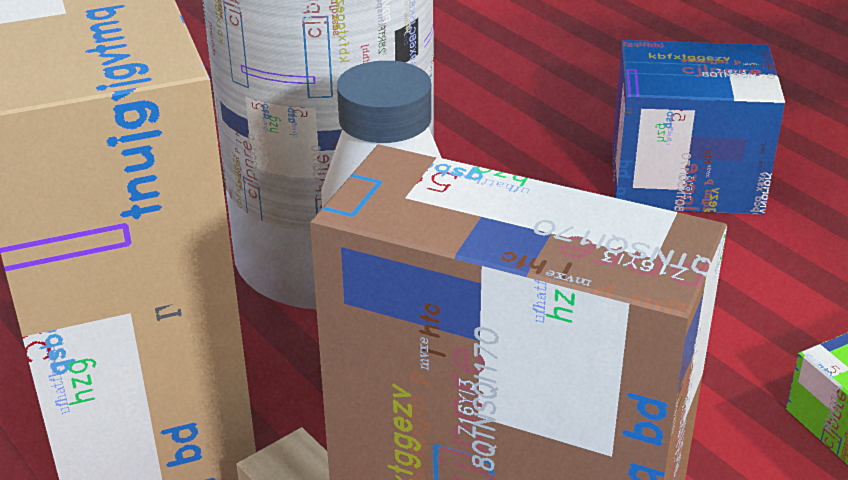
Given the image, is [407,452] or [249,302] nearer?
[407,452]

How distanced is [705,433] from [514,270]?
211mm

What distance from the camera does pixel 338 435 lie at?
336 mm

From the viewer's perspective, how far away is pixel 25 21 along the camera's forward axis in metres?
0.380

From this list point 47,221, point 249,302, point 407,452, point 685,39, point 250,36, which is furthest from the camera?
point 685,39

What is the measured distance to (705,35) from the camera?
0.715m

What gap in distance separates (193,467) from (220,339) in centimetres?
5.5

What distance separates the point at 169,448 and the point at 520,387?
17.0 centimetres

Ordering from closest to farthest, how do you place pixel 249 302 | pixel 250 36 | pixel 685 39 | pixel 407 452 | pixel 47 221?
pixel 407 452 → pixel 47 221 → pixel 250 36 → pixel 249 302 → pixel 685 39

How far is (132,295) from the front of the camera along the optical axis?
385mm

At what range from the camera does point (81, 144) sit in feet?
1.149

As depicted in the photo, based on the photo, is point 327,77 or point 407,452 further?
point 327,77

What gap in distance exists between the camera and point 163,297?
38.9 centimetres

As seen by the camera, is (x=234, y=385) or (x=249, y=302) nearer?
(x=234, y=385)

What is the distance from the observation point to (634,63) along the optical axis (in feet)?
1.856

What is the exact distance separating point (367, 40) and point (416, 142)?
6.7 centimetres

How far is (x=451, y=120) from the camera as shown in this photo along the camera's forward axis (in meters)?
0.643

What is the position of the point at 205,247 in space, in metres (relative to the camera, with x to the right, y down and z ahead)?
(-0.066, 0.002, 0.384)

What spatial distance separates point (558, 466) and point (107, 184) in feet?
0.495

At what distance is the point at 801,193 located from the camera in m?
0.588

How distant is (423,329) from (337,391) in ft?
0.125

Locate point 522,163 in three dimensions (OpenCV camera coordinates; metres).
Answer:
(0.047, -0.037, 0.610)

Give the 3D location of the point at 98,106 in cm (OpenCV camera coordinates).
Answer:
(-8.9, -3.6, 34.5)
